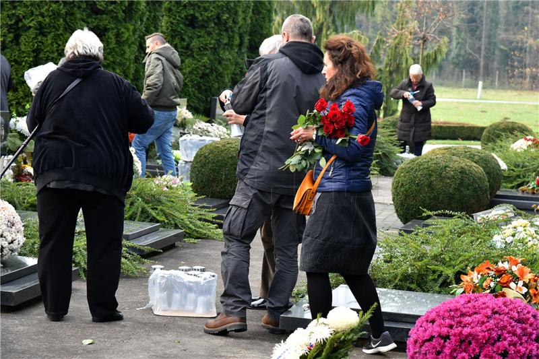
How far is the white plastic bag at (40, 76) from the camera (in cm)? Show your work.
Edge pixels: (27, 85), (52, 62)
Real size ≈ 26.5 cm
Size in the image = sqrt((52 - 27)^2 + (85 - 62)^2) = 34 px
Focal length ≈ 1590 px
Distance = focal length * real size / size in the image = 1590 * 26.5 / 34 = 1239.3 cm
